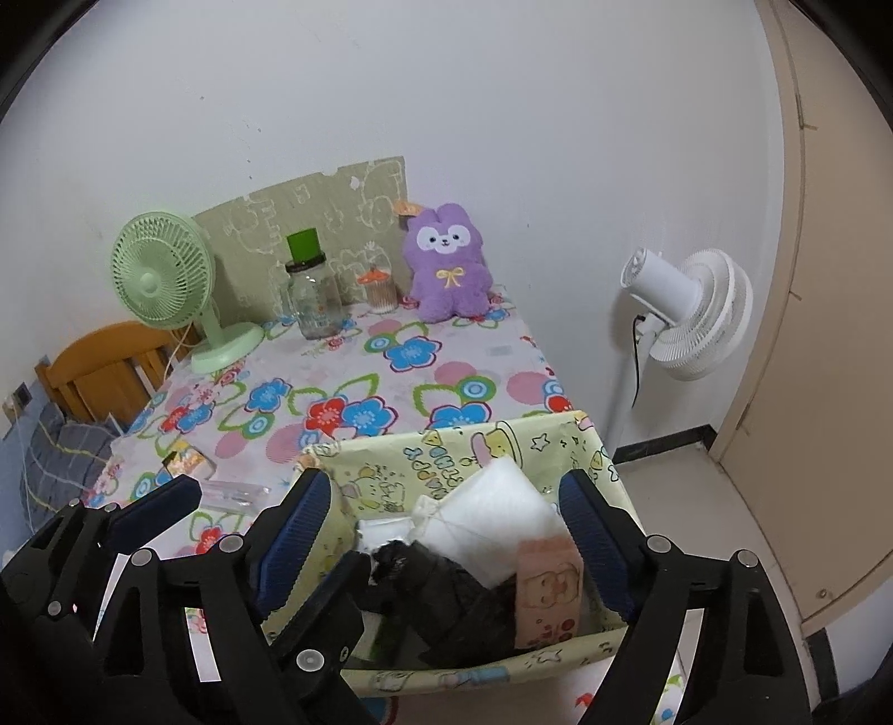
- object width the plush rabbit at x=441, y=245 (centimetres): 12.2
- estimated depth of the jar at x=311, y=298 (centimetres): 52.4
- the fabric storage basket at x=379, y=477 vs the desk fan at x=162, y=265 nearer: fabric storage basket
